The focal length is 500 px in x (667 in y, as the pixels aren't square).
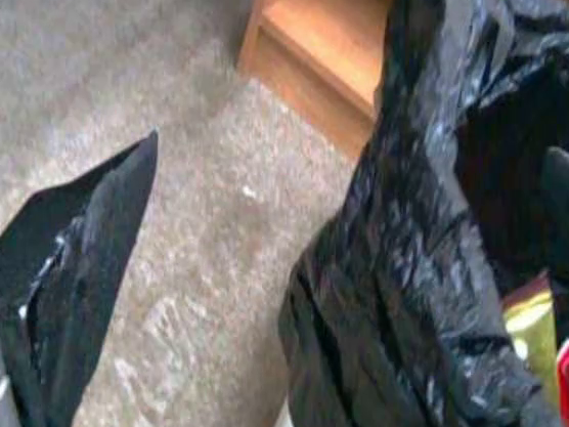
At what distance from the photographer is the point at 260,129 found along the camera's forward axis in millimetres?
547

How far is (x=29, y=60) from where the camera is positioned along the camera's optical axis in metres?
0.48

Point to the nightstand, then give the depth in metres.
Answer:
(352, 12), 0.620 metres

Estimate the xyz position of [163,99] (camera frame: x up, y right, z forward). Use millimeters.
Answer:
(89, -126, 519)

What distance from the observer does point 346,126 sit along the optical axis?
562 millimetres

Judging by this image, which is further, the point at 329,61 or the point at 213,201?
the point at 329,61

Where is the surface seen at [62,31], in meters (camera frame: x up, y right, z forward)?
(0.142, -0.230, 0.516)

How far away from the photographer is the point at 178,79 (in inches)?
21.27

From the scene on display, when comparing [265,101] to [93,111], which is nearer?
[93,111]

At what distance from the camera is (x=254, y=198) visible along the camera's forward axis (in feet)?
1.62

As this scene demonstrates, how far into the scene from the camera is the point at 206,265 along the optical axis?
17.09 inches

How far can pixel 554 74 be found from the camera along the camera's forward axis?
263mm

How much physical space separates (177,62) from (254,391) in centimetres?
29.6

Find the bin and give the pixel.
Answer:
[476,225]

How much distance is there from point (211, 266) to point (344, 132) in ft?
0.69

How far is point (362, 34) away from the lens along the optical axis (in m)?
0.60

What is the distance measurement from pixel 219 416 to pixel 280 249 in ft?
0.45

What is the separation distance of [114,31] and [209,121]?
13.4cm
